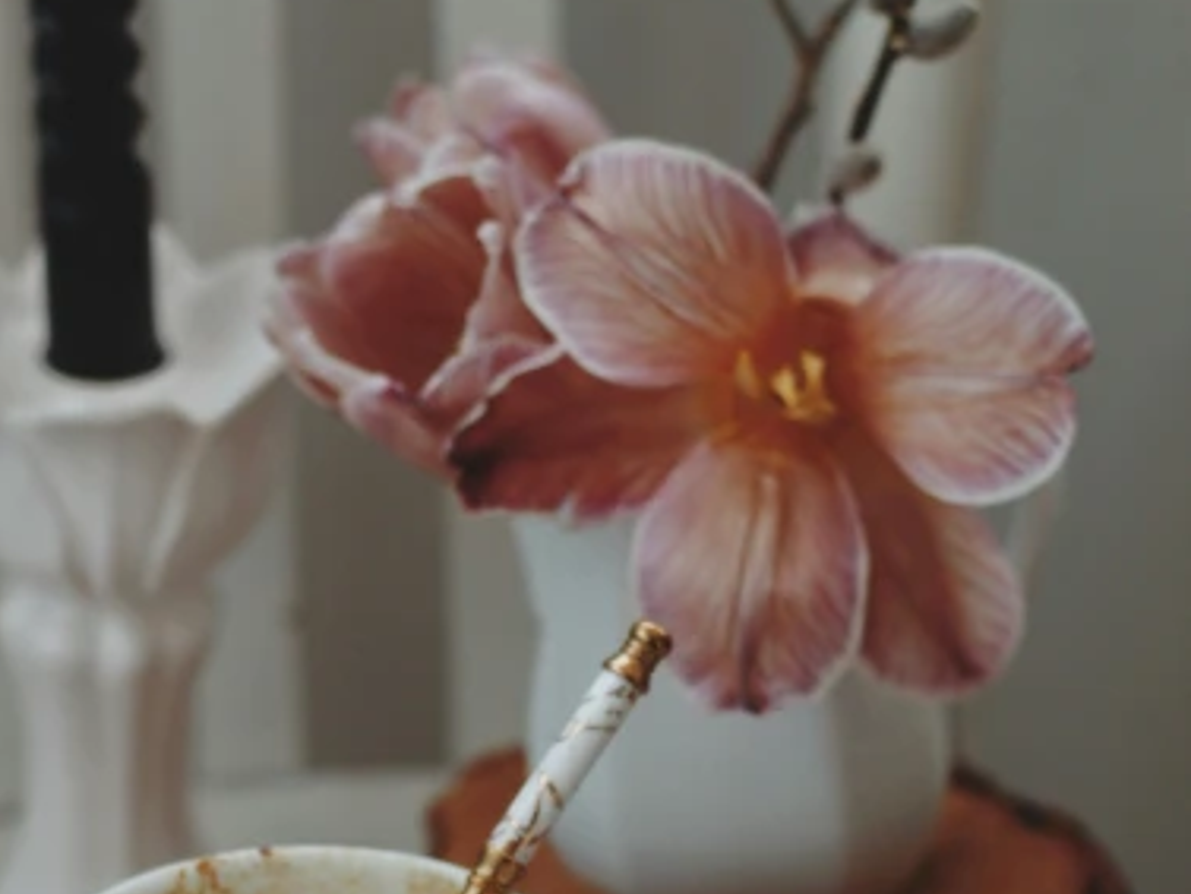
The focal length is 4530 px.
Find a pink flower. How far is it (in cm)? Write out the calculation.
Position in the image: (781, 424)
Opposite edges: (516, 260), (1015, 582)
Span in the image = √((1015 - 516)² + (582 - 260)²) = 594 px
Real span ≈ 10.0 cm
Depth = focal length · real span / span in the image = 4530 · 10.0 / 594 = 76.3 cm
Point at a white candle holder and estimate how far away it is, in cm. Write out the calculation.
Position in the image: (99, 544)
Opposite edges: (93, 892), (156, 235)
Span in the image = √((156 - 93)² + (892 - 235)²) = 660 px
Real span ≈ 12.9 cm
Depth = focal length · real span / span in the image = 4530 · 12.9 / 660 = 88.5 cm
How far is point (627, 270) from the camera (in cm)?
75.4
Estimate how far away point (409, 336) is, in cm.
79.6
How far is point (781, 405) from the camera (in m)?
0.770
